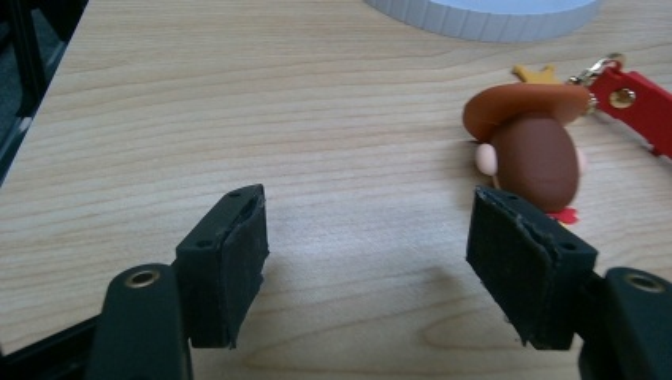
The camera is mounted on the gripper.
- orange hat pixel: column 526, row 102
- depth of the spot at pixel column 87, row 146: 13.4 centimetres
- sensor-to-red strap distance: 13.9 centimetres
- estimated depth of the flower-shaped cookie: Flower-shaped cookie not found
